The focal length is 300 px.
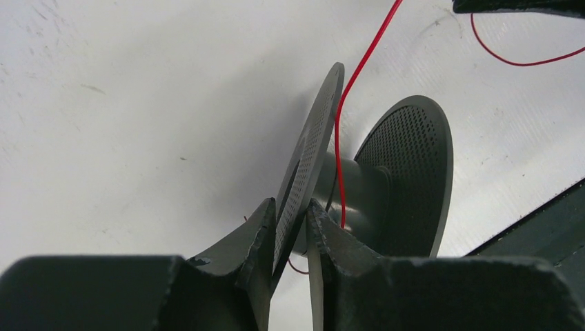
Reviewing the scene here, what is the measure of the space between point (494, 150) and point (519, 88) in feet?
0.231

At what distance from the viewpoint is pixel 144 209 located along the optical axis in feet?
1.095

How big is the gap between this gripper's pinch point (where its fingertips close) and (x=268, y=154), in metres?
0.181

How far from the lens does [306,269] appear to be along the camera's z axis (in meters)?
0.342

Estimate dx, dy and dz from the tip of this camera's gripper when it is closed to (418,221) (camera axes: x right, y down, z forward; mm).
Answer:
(68, 10, 10)

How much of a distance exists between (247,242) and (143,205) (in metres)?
0.290

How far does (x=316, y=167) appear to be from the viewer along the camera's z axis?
13.4 cm

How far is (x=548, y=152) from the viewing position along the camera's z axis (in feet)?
1.061

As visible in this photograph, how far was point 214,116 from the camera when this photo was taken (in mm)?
320

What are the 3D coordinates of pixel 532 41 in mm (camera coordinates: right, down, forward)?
(252, -135, 309)

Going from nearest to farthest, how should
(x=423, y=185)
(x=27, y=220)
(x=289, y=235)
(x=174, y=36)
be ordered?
(x=289, y=235) → (x=423, y=185) → (x=174, y=36) → (x=27, y=220)

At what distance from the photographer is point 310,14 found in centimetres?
30.7

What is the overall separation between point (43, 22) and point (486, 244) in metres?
0.540

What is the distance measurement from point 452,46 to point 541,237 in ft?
0.788

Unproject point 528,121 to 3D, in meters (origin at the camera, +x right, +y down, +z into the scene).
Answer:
(0.256, -0.052, 0.319)

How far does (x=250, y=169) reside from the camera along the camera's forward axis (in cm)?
32.7

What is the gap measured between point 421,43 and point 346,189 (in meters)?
0.214

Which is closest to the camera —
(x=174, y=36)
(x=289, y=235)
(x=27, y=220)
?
(x=289, y=235)

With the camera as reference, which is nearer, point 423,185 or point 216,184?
point 423,185

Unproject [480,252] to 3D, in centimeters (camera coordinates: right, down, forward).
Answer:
(21.5, 9.6, 33.9)

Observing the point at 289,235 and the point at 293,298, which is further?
the point at 293,298

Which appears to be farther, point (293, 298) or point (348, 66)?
point (293, 298)

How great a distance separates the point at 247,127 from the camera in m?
0.322

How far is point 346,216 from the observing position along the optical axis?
185 millimetres

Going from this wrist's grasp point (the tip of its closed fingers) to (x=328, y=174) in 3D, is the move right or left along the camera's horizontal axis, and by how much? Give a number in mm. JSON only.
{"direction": "right", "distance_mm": 24}

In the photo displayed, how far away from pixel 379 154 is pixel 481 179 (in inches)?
6.89

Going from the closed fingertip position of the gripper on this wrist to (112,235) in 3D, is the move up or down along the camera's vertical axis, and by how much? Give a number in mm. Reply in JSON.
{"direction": "down", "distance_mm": 57}
